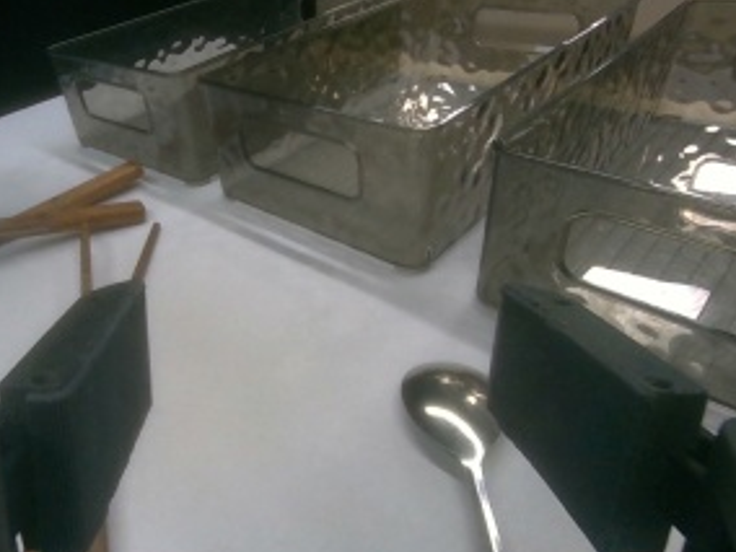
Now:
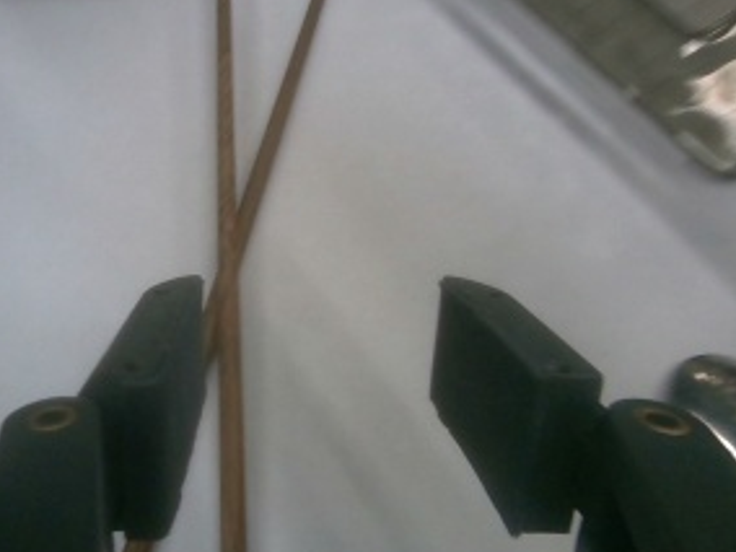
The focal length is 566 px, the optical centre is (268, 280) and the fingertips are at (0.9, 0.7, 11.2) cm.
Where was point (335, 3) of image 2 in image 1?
[163, 240]
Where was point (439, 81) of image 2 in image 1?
[232, 264]
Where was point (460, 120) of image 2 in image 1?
[248, 281]
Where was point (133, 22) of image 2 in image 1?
[29, 277]
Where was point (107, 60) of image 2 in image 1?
[11, 300]
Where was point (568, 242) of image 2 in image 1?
[326, 327]
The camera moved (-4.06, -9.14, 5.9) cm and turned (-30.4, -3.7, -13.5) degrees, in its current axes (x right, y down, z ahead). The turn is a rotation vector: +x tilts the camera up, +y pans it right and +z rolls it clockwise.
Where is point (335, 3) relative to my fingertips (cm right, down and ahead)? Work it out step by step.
Same point in image 1: (163, 240)
Lens distortion: small
With the camera's turn undone = (163, 240) rotated by (30.4, 3.7, 13.5) degrees = (238, -129)
Parallax in y = -129 - 3 = -132 px
Pixels from centre = -129 - 280 = -409 px
Depth = (focal length * move down - pixels from centre * move ahead) / parallax = (566 * (-9.14) - (-409) * 5.9) / (-132) = (-5173.24 - (-2413.1)) / (-132) = -2760.14 / (-132) = 20.9 cm
Right of the camera = (x - centre x) * depth / focal length = (335 - 268) * 20.9 / 566 = 2.5 cm
Down from the camera = (y - centre y) * depth / focal length = (3 - 280) * 20.9 / 566 = -10.2 cm
Offset = (right, down, depth) - fingertips = (2.5, -10.2, 20.9) - (0.9, 0.7, 11.2) = (1.6, -10.9, 9.7) cm
Between the fingers? no
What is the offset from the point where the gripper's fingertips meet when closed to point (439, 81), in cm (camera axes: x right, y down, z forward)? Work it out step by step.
Same point in image 1: (232, 264)
Lens distortion: small
With the camera's turn undone = (232, 264) rotated by (30.4, 3.7, 13.5) degrees = (312, -76)
Parallax in y = -76 - 81 = -157 px
Pixels from centre = -76 - 280 = -356 px
Depth = (focal length * move down - pixels from centre * move ahead) / parallax = (566 * (-9.14) - (-356) * 5.9) / (-157) = (-5173.24 - (-2100.4)) / (-157) = -3072.84 / (-157) = 19.6 cm
Right of the camera = (x - centre x) * depth / focal length = (439 - 268) * 19.6 / 566 = 5.9 cm
Down from the camera = (y - centre y) * depth / focal length = (81 - 280) * 19.6 / 566 = -6.9 cm
Offset = (right, down, depth) - fingertips = (5.9, -6.9, 19.6) - (0.9, 0.7, 11.2) = (5.0, -7.6, 8.4) cm
Between the fingers? no
